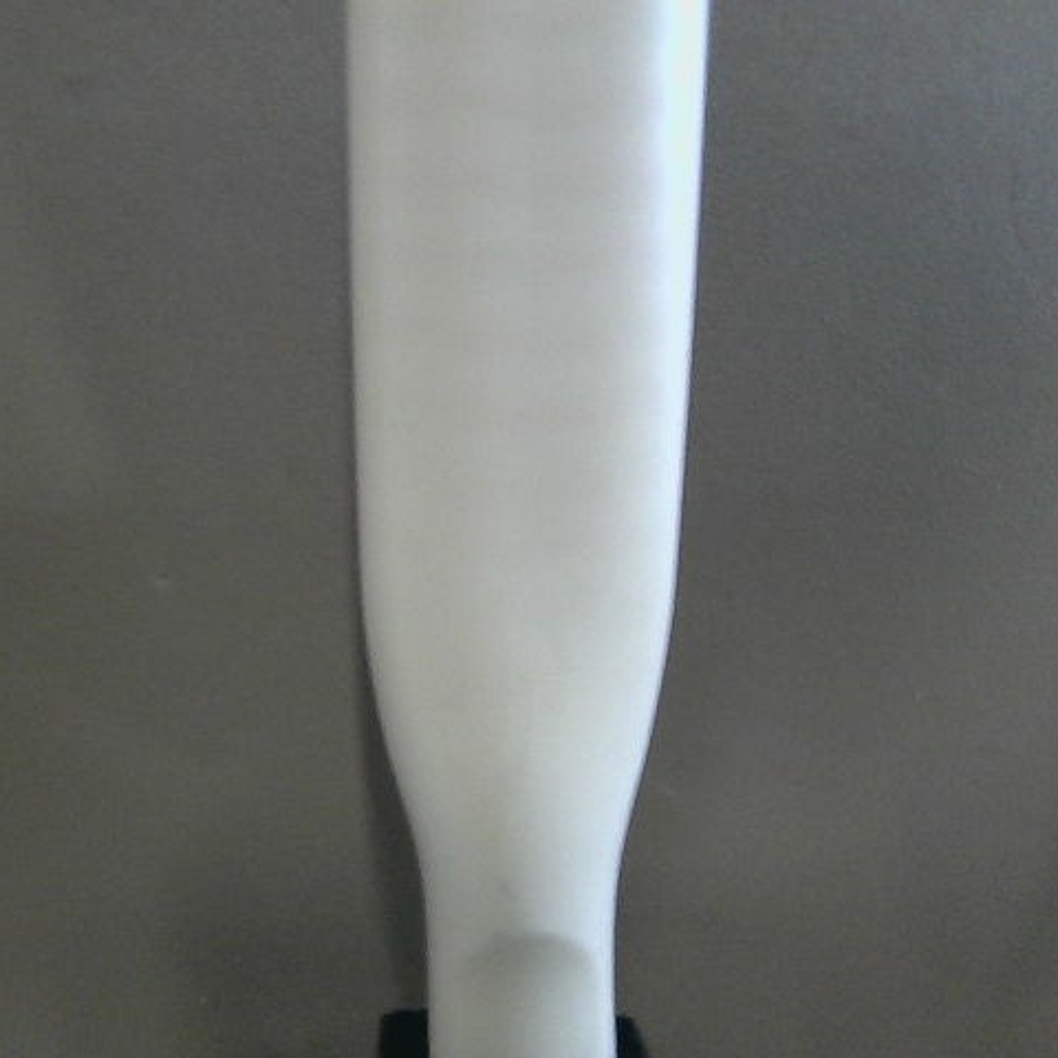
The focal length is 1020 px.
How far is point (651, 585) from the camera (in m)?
0.131
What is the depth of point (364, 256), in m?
0.139
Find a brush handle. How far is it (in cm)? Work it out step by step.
Location: (530, 131)
Edge pixels: (362, 529), (675, 529)
Size in the image = 675 - 362 = 313 px
Physical size ~ 4.2 cm
Distance from the camera = focal length * physical size / size in the image = 1020 * 4.2 / 313 = 13.7 cm
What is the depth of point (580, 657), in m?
0.122
